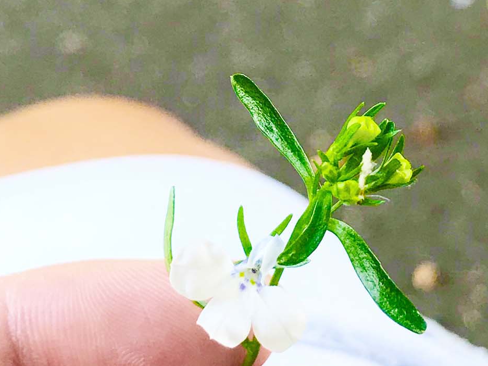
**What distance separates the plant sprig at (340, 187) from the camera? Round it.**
12 cm.

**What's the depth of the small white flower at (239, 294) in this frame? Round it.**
12 cm.

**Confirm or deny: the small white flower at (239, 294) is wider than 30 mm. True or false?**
False.

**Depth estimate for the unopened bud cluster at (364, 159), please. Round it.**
12 cm.

